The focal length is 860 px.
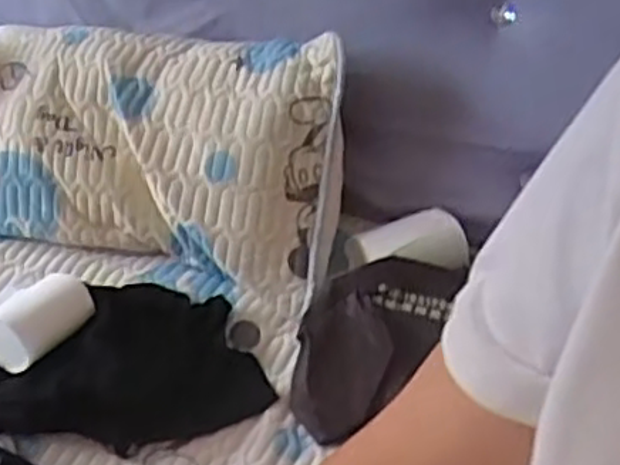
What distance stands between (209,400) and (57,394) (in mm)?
196

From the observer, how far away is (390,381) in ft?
3.574

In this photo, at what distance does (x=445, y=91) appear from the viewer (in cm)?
125.5

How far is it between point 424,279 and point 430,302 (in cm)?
4.1

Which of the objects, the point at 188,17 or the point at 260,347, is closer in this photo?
the point at 260,347

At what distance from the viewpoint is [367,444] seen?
41.4 centimetres

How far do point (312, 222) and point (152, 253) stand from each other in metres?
0.251

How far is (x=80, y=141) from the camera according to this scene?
1250mm

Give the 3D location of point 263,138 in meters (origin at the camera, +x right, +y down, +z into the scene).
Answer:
(-0.065, -0.128, 1.193)

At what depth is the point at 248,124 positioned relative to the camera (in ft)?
3.921

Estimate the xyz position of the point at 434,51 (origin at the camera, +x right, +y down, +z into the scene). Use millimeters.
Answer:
(163, -244, 1237)

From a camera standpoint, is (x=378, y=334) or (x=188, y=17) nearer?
(x=378, y=334)

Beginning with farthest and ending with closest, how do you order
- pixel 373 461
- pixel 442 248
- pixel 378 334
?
pixel 442 248
pixel 378 334
pixel 373 461

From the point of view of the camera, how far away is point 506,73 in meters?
1.238

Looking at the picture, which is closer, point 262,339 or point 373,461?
point 373,461

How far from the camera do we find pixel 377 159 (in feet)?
4.163

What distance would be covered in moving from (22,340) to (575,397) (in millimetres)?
878

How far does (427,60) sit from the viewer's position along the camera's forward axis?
1.247m

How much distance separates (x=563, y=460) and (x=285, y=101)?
936 mm

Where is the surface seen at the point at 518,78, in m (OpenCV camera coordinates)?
(0.270, -0.204, 1.235)

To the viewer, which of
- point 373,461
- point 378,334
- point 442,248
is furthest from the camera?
point 442,248

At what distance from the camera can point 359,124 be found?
1.266 meters

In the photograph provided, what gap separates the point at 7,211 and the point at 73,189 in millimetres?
116
